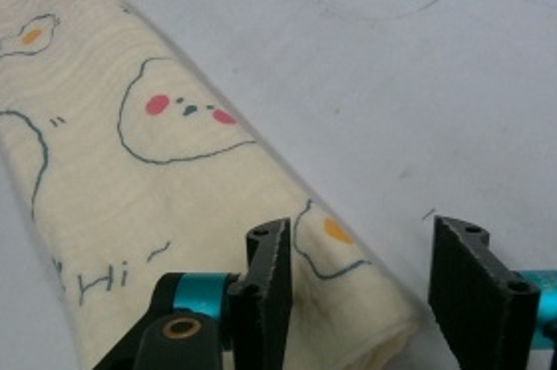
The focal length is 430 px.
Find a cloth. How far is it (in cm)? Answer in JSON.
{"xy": [150, 182], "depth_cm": 12.8}
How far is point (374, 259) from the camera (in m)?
0.11
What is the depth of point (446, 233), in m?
0.09
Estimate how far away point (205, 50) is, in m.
0.17
